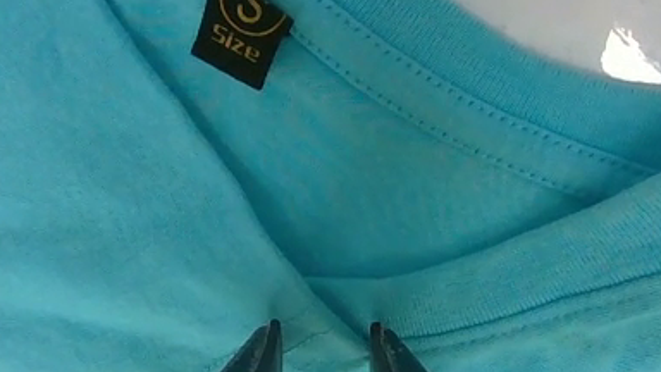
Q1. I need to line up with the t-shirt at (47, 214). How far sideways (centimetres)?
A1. Left by 6.5 centimetres

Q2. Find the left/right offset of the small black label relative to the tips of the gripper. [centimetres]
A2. Left by 1.5 centimetres

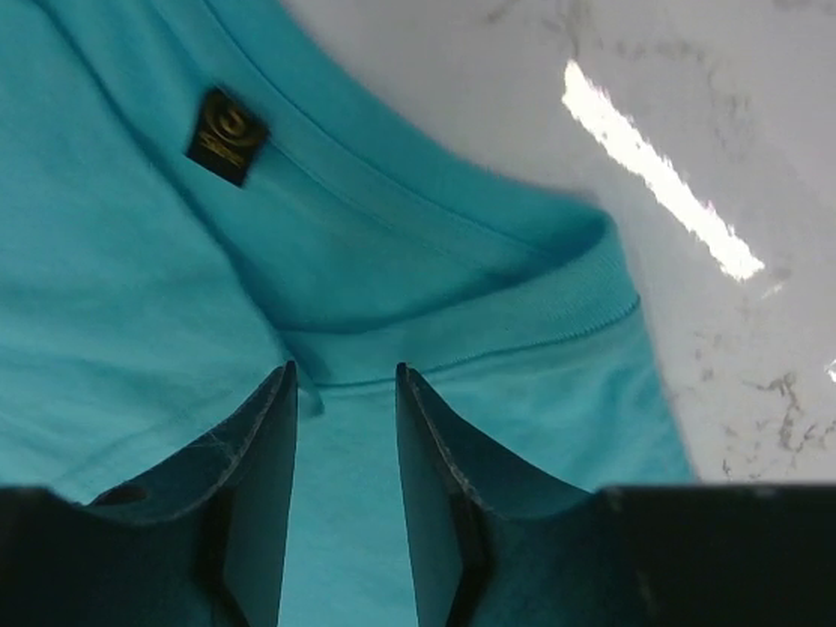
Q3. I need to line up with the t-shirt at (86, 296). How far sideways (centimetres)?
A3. Left by 7.3 centimetres

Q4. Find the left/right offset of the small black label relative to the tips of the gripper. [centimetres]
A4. Left by 2.5 centimetres

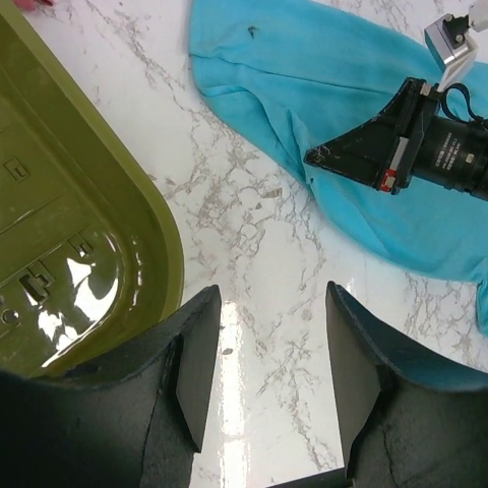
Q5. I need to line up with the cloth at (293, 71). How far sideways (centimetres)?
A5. Right by 2.2 centimetres

